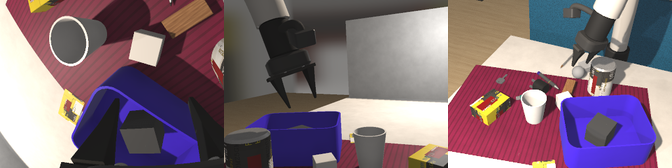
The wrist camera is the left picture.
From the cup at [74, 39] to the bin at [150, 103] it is 159 millimetres.
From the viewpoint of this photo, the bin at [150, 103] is 210 millimetres away.
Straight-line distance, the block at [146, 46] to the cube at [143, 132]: 130 millimetres.
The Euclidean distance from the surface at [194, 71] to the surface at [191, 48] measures 37 millimetres.
